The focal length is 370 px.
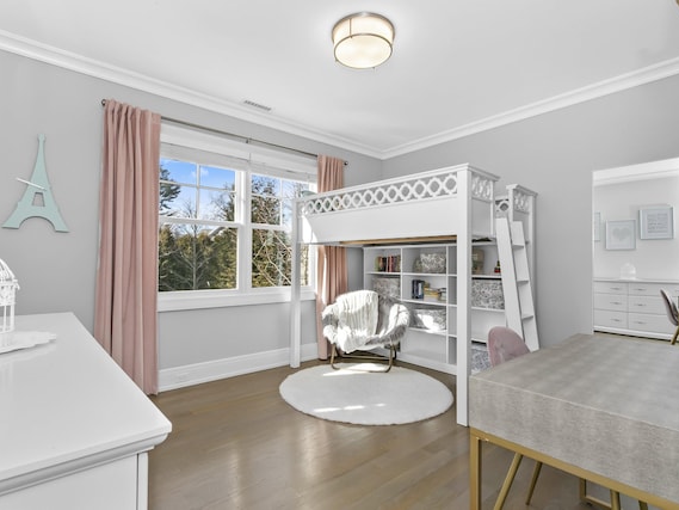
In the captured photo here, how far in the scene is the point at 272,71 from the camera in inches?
112

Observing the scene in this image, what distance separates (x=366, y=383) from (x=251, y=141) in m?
2.59

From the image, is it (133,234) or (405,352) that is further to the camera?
(405,352)

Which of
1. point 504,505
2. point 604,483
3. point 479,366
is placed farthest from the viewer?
point 479,366

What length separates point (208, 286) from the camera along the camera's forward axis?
358 cm

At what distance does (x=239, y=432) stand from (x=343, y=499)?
38.0 inches

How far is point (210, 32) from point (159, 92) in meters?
1.01

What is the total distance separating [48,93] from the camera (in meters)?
2.66

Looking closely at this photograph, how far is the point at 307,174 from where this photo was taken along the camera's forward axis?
4.19 metres

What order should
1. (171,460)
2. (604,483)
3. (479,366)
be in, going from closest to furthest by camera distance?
(604,483) < (171,460) < (479,366)

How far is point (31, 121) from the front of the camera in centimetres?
259

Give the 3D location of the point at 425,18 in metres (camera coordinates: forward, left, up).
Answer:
(2.21, -0.52, 1.42)

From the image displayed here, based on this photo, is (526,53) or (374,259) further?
(374,259)

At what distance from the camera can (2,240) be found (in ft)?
8.16

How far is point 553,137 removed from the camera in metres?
3.28

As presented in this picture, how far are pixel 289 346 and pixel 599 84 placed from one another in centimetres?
371

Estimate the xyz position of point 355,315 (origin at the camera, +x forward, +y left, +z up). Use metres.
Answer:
(3.98, -0.17, -0.66)

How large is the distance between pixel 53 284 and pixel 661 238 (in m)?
4.40

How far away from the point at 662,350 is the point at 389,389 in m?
2.08

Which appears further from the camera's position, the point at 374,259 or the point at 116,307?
the point at 374,259

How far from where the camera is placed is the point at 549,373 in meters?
1.16

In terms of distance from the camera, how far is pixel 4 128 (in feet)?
8.20

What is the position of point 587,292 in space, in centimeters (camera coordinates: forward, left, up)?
(304, -207, -31)
